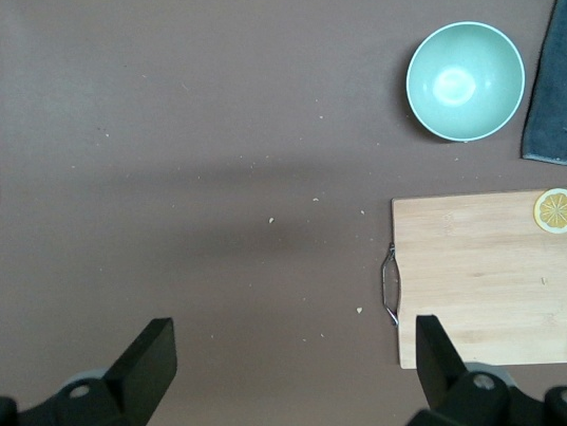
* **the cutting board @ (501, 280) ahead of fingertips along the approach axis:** 35.3 centimeters.
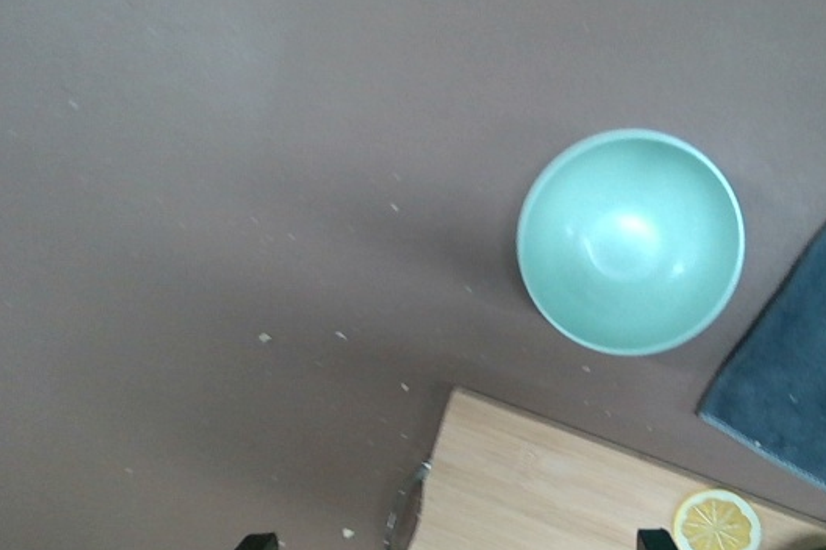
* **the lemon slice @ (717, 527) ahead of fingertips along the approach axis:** 23.7 centimeters.
